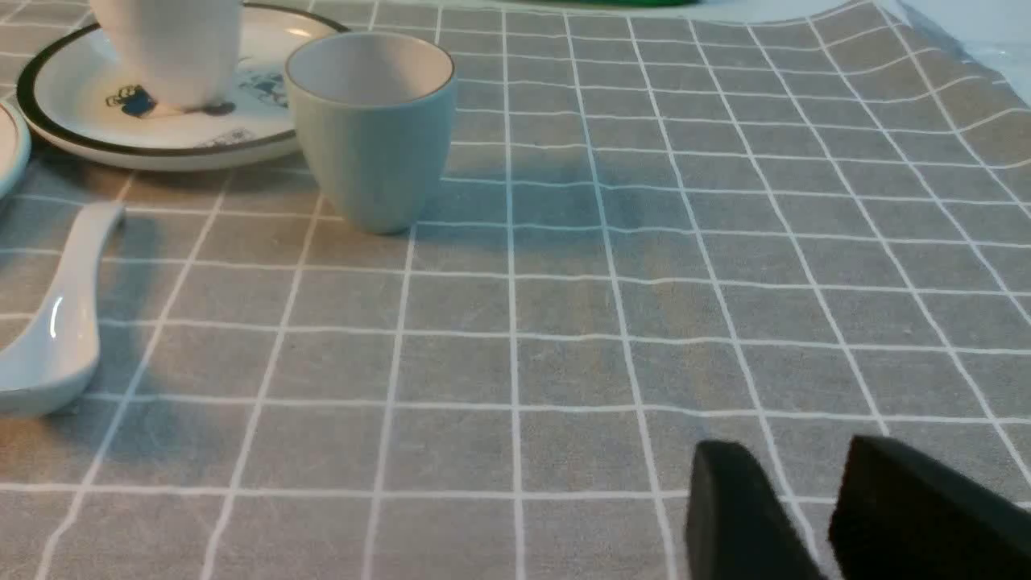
The physical width of the cup comes out to 6.7cm.
